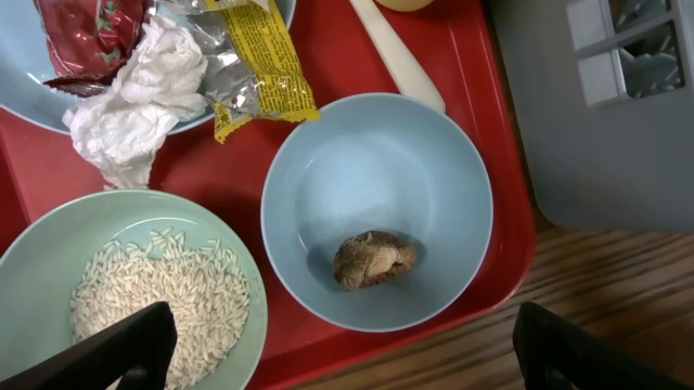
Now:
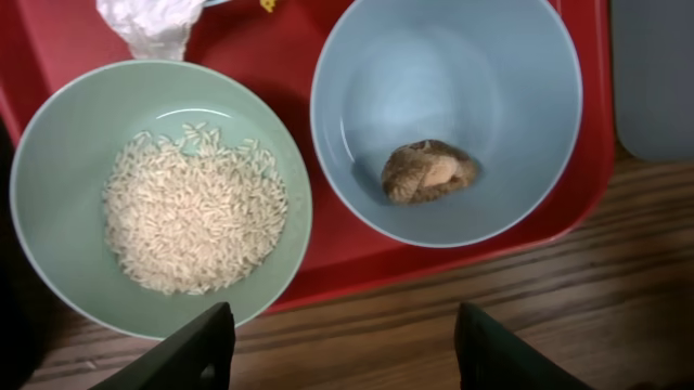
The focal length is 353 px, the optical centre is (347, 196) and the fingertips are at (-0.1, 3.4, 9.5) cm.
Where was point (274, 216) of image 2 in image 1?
[237, 310]
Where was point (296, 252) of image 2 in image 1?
[258, 342]
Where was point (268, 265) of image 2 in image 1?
[233, 358]
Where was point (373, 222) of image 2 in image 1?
[323, 314]
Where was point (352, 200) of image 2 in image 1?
[303, 295]
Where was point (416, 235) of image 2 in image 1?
[365, 321]
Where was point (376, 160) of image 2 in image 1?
[328, 251]
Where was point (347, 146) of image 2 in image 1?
[301, 240]
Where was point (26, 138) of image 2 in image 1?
[1, 265]
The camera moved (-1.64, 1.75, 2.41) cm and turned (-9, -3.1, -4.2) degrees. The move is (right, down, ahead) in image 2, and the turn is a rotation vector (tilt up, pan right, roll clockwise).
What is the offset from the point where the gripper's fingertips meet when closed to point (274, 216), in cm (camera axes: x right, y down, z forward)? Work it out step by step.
In image 1: (237, 310)
Lens distortion: small
With the camera's turn undone = (237, 310) rotated by (9, 3.1, 4.2) degrees = (255, 243)
Shift in y = 243 - 216 = 27 px
Pixels from centre = 243 - 196 = 47 px
Depth = (focal length * move down - pixels from centre * move ahead) / shift = (353 * 1.75 - 47 * 2.41) / 27 = (617.75 - 113.27) / 27 = 504.48 / 27 = 18.7 cm
Right of the camera = (x - centre x) * depth / focal length = (274 - 347) * 18.7 / 353 = -3.9 cm
Down from the camera = (y - centre y) * depth / focal length = (216 - 196) * 18.7 / 353 = 1.1 cm
Offset = (right, down, depth) - fingertips = (-3.9, 1.1, 18.7) - (-0.1, 3.4, 9.5) = (-3.8, -2.3, 9.2) cm
Would closing now pinch that exact spot? no
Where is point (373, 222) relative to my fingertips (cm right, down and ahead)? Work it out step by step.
In image 1: (323, 314)
Lens distortion: small
With the camera's turn undone = (323, 314) rotated by (9, 3.1, 4.2) degrees = (336, 253)
Shift in x = 336 - 373 = -37 px
Pixels from centre = 336 - 347 = -11 px
Depth = (focal length * move right - pixels from centre * move ahead) / shift = (353 * (-1.64) - (-11) * 2.41) / (-37) = (-578.92 - (-26.51)) / (-37) = -552.41 / (-37) = 14.9 cm
Right of the camera = (x - centre x) * depth / focal length = (373 - 347) * 14.9 / 353 = 1.1 cm
Down from the camera = (y - centre y) * depth / focal length = (222 - 196) * 14.9 / 353 = 1.1 cm
Offset = (right, down, depth) - fingertips = (1.1, 1.1, 14.9) - (-0.1, 3.4, 9.5) = (1.2, -2.3, 5.4) cm
Would closing now pinch that exact spot? no
